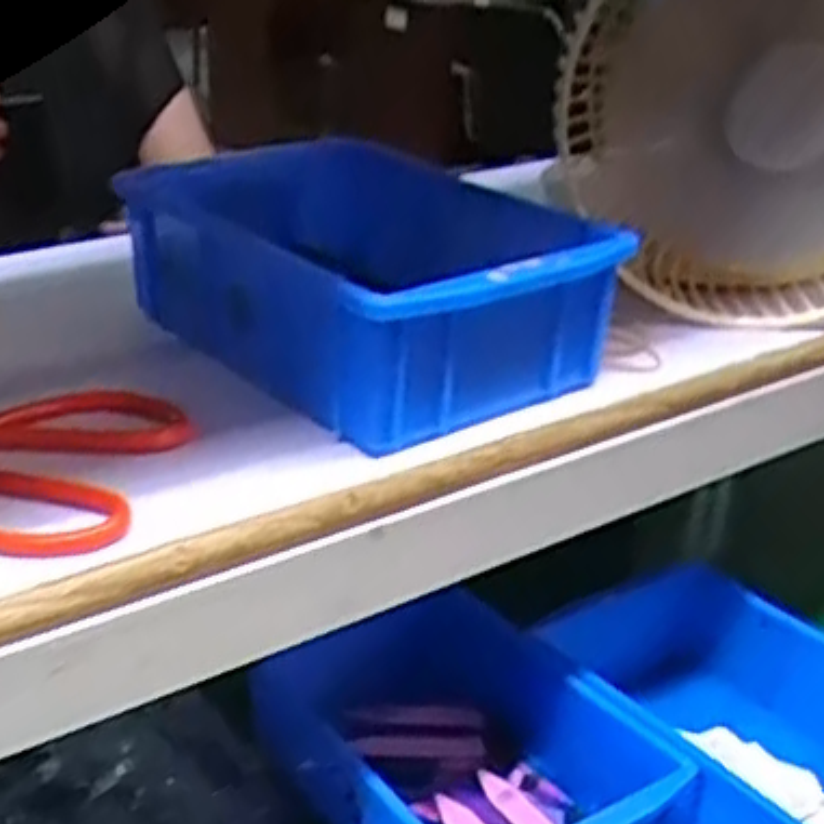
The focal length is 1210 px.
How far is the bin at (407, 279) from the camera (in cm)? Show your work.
Edges: (113, 190), (603, 355)
Physical span ~ 21.7 cm
Apparent span = sqrt((603 - 113)**2 + (355 - 190)**2) = 517 px
Distance from the camera = focal length * physical span / apparent span = 1210 * 21.7 / 517 = 50.8 cm
